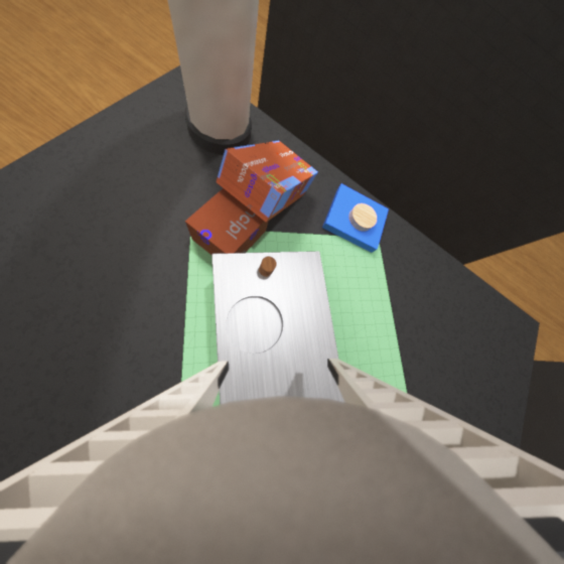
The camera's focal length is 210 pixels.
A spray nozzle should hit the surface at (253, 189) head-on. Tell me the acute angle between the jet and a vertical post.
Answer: Approx. 64°
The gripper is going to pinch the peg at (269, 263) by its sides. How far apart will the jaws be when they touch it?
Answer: Approx. 0.6 inches
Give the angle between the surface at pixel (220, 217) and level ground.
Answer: Approx. 0°
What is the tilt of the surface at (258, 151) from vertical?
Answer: Approx. 64°
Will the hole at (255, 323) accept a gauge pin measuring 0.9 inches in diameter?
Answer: Yep
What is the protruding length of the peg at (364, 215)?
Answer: Approx. 0.4 inches
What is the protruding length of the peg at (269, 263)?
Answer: Approx. 0.6 inches
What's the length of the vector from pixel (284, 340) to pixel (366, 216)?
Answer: Approx. 8.7 inches
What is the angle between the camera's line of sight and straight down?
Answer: Approx. 20°
